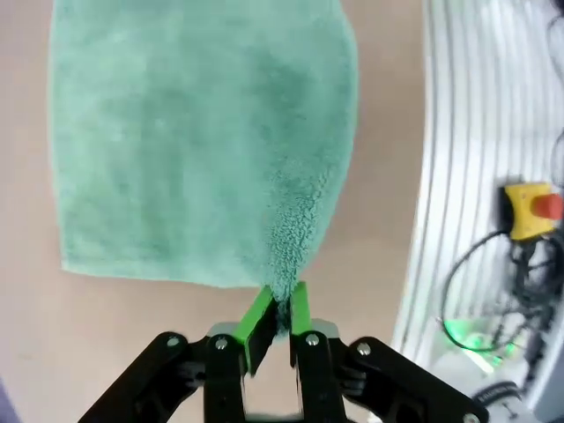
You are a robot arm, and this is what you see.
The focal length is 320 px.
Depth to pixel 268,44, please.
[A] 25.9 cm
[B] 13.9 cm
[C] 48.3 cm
[A] 25.9 cm

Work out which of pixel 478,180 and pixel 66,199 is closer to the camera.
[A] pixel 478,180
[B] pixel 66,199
[B] pixel 66,199

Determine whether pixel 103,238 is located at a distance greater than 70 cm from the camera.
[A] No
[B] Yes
[A] No

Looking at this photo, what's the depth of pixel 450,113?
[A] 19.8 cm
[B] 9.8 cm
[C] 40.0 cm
[C] 40.0 cm

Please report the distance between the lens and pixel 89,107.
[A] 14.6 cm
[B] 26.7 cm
[B] 26.7 cm

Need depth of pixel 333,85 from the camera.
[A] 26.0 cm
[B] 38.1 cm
[A] 26.0 cm

